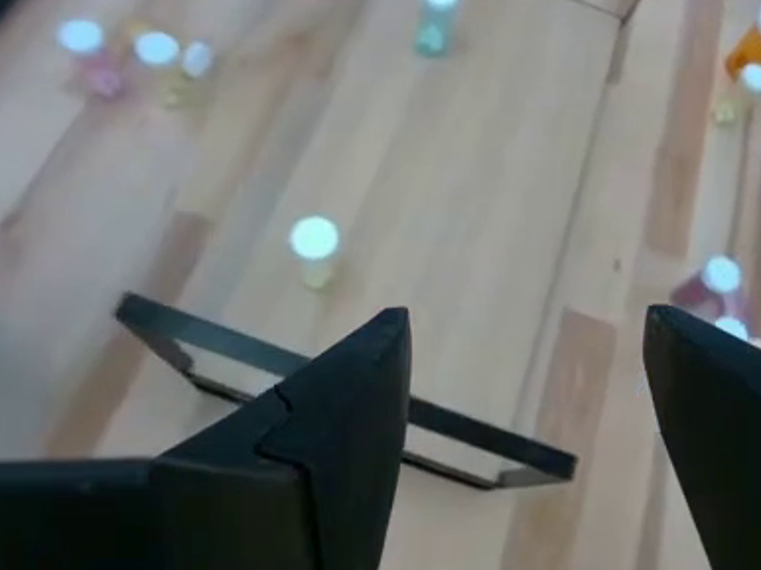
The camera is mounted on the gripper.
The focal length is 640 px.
Prompt: Fingertips to the white cap at (316, 237), what's the distance (meters)?
Response: 0.27 m

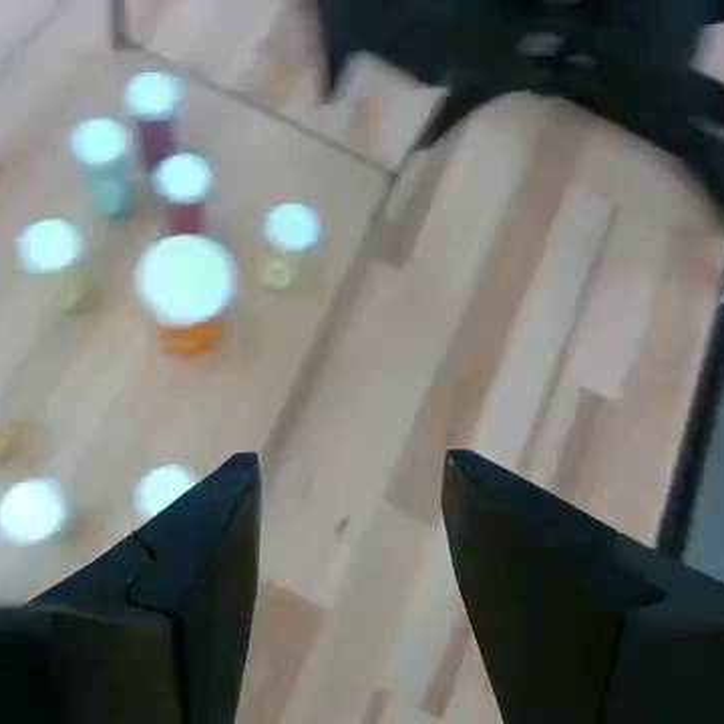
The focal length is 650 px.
Prompt: Fingertips to the white cap at (186, 274), what's the distance (meters)?
Response: 0.23 m

